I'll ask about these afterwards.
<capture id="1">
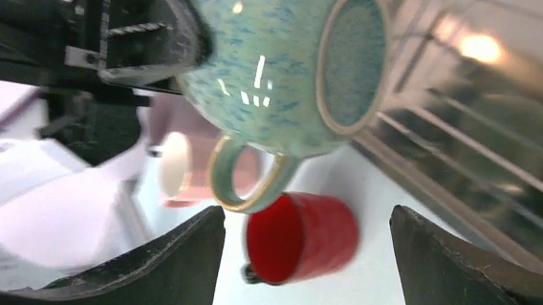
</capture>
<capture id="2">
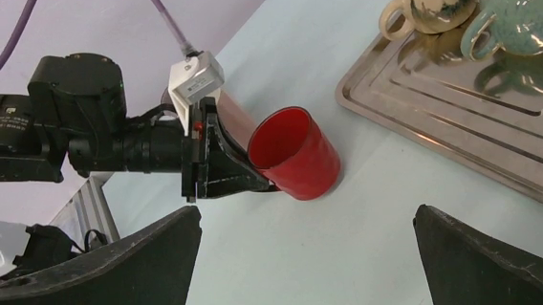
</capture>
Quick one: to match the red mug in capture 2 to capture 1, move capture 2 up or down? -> Down
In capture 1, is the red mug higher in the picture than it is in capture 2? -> No
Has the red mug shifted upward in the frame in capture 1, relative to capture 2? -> No
